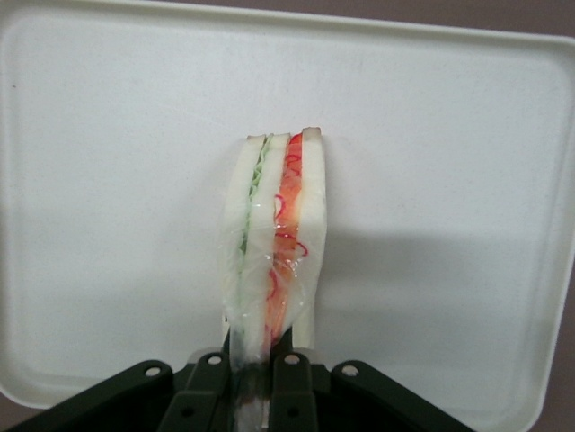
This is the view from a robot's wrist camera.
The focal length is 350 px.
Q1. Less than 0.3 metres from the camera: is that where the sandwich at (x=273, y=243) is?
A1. yes

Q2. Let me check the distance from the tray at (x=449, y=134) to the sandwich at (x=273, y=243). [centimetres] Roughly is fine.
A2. 15 centimetres

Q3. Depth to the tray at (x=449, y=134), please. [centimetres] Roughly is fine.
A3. Somewhere near 22 centimetres.

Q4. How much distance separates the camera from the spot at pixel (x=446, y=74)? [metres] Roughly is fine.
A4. Depth: 0.22 metres.

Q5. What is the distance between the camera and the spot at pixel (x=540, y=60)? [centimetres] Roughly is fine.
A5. It's about 21 centimetres away.

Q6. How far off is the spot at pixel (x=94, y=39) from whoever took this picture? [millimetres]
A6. The depth is 214 millimetres.

